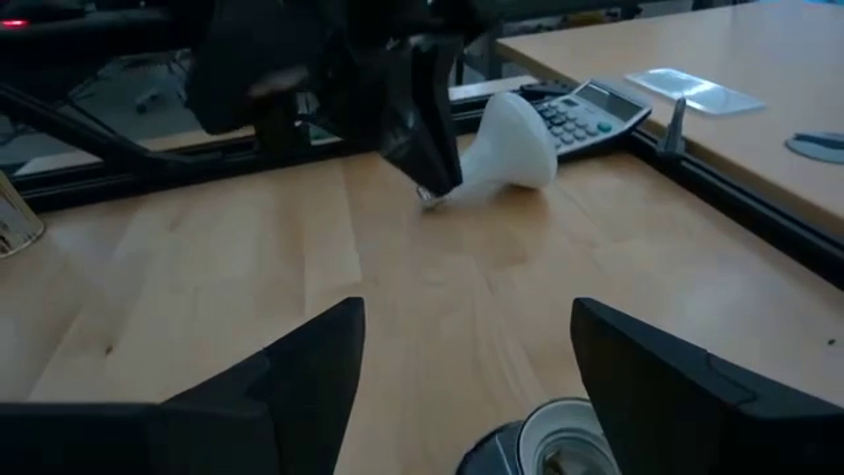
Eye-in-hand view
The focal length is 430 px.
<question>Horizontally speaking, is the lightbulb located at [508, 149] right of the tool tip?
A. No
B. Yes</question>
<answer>B.</answer>
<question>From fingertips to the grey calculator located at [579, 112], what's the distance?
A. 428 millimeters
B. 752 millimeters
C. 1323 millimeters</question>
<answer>A.</answer>
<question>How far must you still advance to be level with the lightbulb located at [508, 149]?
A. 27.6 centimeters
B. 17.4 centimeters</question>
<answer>A.</answer>
